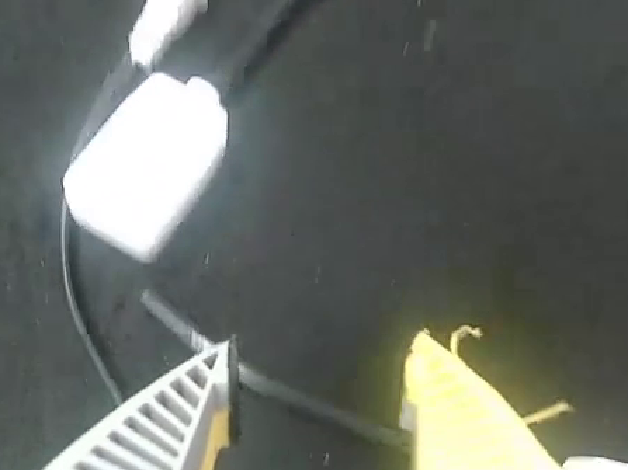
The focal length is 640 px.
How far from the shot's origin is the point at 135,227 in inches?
7.09

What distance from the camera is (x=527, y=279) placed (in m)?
0.214

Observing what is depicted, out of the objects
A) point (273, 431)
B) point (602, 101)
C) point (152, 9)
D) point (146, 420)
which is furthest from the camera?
point (602, 101)

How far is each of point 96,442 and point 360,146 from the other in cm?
15.2

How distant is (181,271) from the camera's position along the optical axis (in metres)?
0.196

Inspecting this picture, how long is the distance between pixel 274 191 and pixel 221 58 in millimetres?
53

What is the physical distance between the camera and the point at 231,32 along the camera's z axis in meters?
0.228

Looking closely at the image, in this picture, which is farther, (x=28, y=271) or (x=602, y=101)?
(x=602, y=101)

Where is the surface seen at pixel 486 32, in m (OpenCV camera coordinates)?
(0.065, -0.076, 0.248)

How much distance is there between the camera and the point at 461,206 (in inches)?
8.66

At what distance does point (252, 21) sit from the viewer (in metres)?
0.232

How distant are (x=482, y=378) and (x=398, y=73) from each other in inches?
4.38

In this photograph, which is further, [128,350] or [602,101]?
[602,101]

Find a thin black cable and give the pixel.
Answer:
(285, 400)

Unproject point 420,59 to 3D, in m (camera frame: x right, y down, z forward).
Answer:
(0.039, -0.064, 0.239)

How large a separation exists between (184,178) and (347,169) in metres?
0.059

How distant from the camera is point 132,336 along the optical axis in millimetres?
187

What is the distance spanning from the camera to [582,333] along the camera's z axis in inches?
8.29
